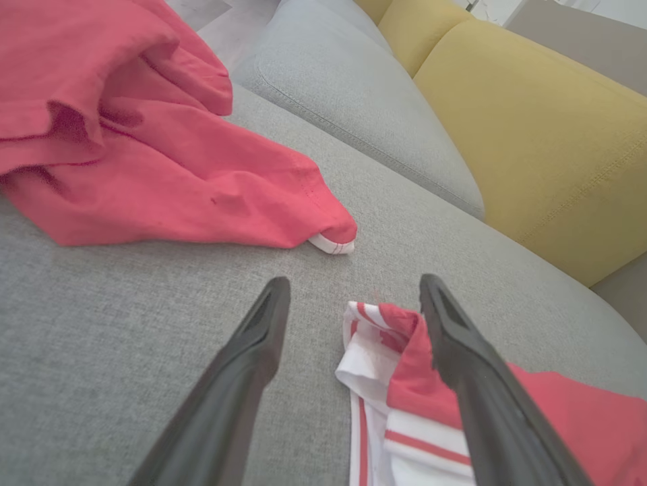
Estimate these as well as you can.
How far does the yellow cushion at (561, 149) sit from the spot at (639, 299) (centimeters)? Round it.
39 cm
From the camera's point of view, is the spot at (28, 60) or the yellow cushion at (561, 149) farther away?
the yellow cushion at (561, 149)
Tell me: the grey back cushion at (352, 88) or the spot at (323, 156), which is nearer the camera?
the spot at (323, 156)
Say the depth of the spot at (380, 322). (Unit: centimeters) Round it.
16 cm
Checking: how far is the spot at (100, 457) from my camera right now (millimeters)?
106 mm
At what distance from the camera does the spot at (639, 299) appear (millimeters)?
658 mm
